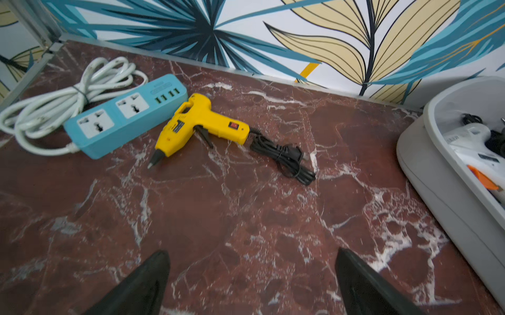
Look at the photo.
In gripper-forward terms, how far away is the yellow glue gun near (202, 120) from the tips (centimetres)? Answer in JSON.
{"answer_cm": 20}

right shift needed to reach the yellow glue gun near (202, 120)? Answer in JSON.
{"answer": false}

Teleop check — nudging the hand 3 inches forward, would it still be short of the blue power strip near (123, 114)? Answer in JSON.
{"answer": true}

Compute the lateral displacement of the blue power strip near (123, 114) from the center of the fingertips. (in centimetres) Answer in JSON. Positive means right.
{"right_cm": -18}

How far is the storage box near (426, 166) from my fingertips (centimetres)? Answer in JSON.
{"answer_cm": 33}

